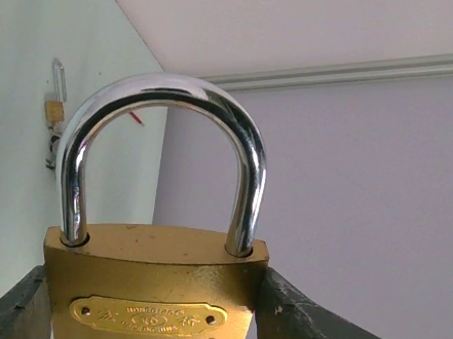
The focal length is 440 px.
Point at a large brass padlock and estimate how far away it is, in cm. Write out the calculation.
Position in the image: (155, 286)
Opposite edges: (63, 218), (256, 218)
Span in the image = 256 − 63 = 193 px
Physical span ≈ 5.5 cm
Depth = focal length × physical span ÷ span in the image = 440 × 5.5 ÷ 193 = 12.5 cm
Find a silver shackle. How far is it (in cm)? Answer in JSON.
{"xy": [146, 90], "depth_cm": 10.8}
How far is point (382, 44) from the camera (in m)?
0.797
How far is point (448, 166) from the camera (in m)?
0.786
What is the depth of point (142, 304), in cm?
13.2
